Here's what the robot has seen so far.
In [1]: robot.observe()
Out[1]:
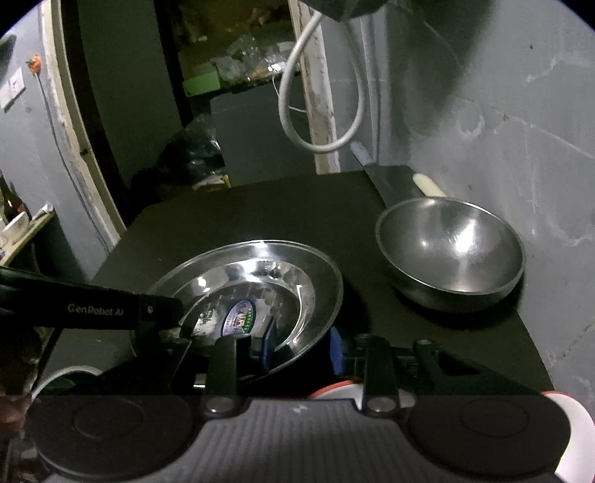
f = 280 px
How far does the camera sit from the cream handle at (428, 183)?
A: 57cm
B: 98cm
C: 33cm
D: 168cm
C
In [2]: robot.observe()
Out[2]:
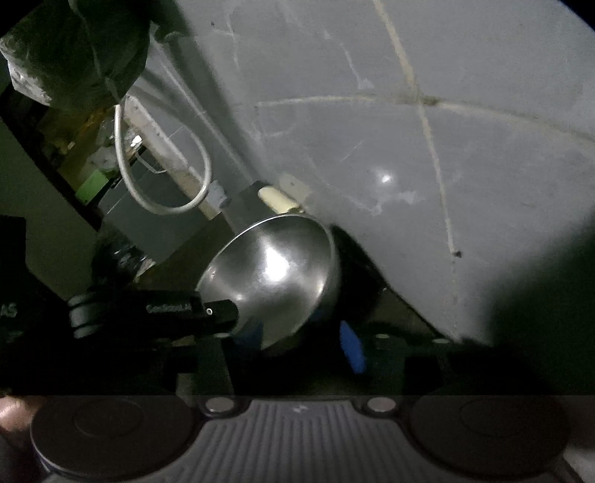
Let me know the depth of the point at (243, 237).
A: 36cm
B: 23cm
B
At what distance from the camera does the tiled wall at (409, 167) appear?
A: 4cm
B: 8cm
B
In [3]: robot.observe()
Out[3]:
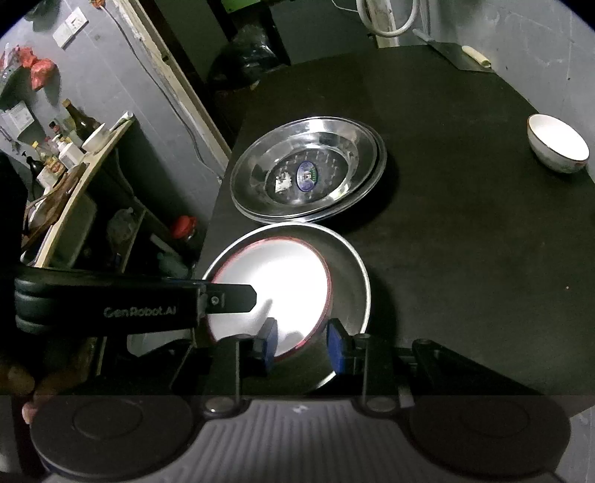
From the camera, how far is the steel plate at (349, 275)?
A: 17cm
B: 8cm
A
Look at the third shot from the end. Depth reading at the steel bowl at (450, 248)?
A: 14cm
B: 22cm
B
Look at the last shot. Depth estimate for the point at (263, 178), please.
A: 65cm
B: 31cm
B
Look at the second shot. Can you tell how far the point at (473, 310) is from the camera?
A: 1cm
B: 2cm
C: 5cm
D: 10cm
D
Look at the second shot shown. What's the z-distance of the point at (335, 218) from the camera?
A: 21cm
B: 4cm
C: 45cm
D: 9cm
A
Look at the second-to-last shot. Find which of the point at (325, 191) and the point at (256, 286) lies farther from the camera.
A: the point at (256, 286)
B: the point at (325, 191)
A
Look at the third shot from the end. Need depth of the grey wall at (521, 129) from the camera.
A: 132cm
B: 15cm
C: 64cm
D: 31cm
B
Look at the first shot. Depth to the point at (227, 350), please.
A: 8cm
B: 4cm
A
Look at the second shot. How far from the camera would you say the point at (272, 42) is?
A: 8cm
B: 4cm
A
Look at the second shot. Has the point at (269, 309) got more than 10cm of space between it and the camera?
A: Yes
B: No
A
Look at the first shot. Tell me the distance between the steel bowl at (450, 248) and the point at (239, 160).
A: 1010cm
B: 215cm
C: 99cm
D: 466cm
C
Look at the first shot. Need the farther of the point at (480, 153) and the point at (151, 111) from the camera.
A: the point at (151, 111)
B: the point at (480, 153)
A
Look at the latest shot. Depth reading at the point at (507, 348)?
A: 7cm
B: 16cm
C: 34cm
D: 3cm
B
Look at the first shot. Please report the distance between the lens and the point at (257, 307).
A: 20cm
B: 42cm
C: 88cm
A
